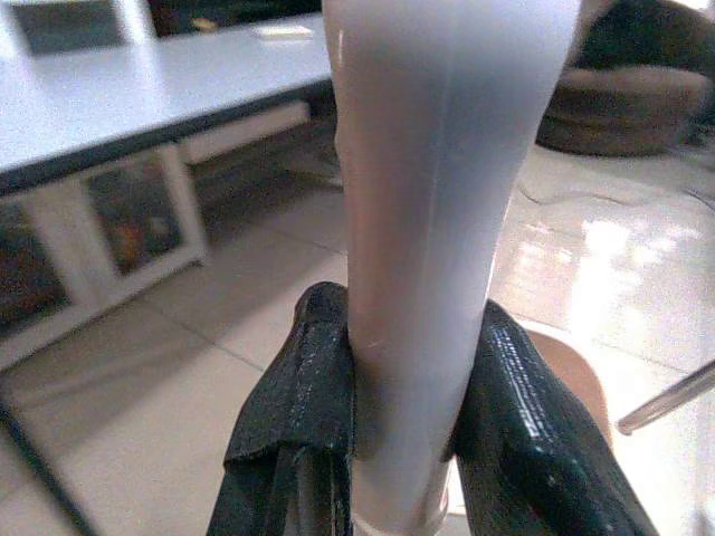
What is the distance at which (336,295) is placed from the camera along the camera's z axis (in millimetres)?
78

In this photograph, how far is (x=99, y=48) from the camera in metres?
0.873

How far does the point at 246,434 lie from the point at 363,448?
0.025m

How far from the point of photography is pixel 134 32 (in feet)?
3.250

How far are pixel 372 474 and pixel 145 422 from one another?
3.157 ft

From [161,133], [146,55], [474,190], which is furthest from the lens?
[146,55]

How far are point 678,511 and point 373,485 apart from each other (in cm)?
90.0

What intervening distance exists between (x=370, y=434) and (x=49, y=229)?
3.655 feet

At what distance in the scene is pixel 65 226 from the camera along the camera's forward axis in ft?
3.235

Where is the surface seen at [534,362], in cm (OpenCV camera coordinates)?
(2.5, 1.4, 6.5)

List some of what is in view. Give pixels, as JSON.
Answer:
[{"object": "pale broom handle", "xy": [435, 168]}]

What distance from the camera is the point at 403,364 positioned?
0.065 metres

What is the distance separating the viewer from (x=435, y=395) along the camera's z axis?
0.224 ft

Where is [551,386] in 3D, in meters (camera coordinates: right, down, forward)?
(0.026, 0.016, 0.061)

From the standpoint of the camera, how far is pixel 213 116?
1.601 ft

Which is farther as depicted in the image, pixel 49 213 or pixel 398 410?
pixel 49 213

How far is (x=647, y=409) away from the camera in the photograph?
49.2 cm

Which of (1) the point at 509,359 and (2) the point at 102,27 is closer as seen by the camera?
(1) the point at 509,359
